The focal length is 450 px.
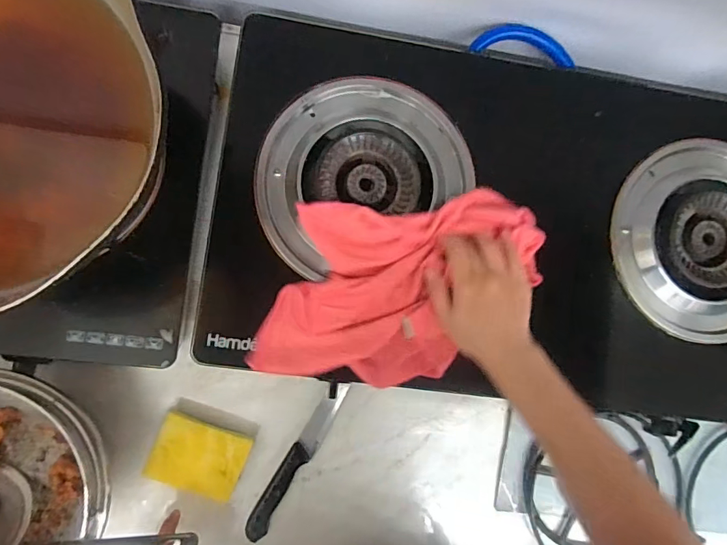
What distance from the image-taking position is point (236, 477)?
0.503 meters

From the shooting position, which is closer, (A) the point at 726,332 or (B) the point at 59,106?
(B) the point at 59,106

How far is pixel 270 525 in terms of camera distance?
0.521 m

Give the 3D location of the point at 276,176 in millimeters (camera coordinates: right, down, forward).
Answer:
(-91, -102, 476)

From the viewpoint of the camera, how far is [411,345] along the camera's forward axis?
0.454 metres

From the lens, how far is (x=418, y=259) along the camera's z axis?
0.463 meters

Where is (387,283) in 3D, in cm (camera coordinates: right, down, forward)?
(2.5, 1.2, 46.1)

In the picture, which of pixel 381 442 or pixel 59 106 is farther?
pixel 381 442

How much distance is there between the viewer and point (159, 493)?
0.531m

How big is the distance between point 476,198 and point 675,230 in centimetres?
23.3

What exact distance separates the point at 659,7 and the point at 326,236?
71.1cm

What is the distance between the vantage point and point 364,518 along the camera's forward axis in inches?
21.05

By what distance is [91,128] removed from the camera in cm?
45.9

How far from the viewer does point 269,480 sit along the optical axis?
20.76 inches

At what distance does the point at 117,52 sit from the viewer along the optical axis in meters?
0.448

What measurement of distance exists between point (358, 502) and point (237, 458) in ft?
0.507

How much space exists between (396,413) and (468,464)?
11.4 centimetres

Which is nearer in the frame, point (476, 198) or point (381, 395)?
point (476, 198)

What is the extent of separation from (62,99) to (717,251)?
2.344 ft

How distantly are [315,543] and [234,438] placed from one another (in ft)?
0.516

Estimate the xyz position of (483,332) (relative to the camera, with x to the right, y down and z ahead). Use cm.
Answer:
(11.2, 5.5, 41.6)
